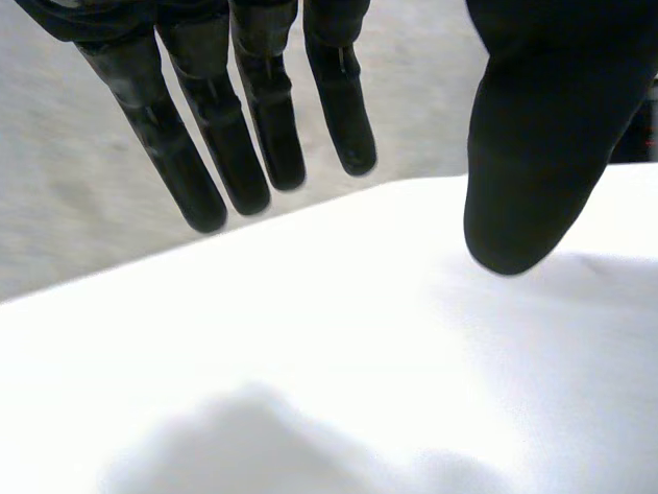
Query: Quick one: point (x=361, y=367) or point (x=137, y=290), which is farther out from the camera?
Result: Point (x=137, y=290).
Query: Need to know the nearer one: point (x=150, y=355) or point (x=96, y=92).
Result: Point (x=150, y=355).
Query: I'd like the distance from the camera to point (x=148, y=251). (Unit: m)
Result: Approximately 0.579m.
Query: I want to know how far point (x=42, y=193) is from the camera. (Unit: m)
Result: Approximately 0.492m.
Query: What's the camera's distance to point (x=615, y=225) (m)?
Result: Approximately 0.341m.
